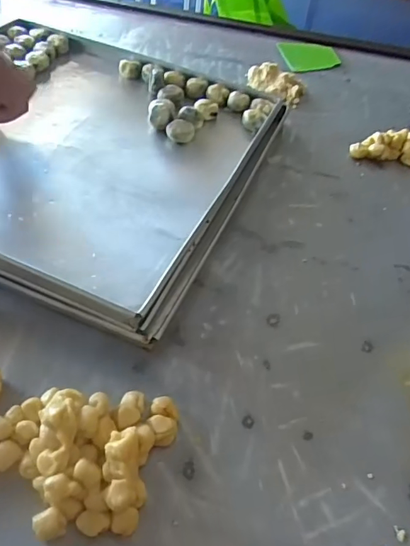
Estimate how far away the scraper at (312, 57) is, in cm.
95.7
